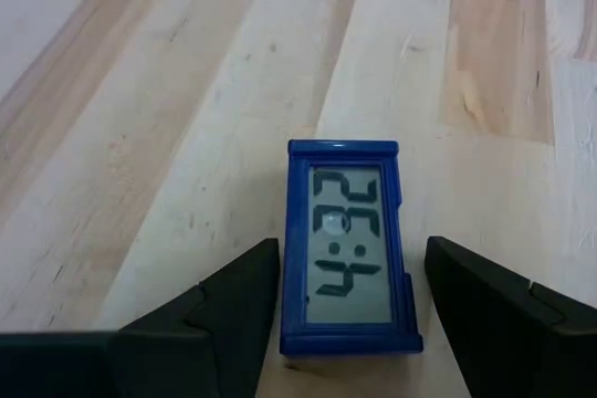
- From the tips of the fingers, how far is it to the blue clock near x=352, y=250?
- Looks like 0.012 metres.
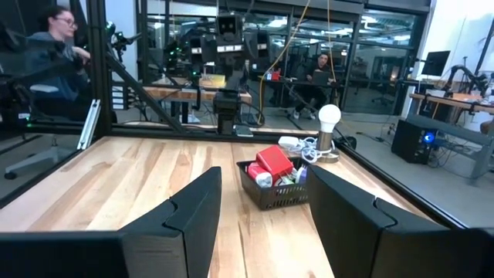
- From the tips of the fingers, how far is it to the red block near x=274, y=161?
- Looks like 0.347 metres.
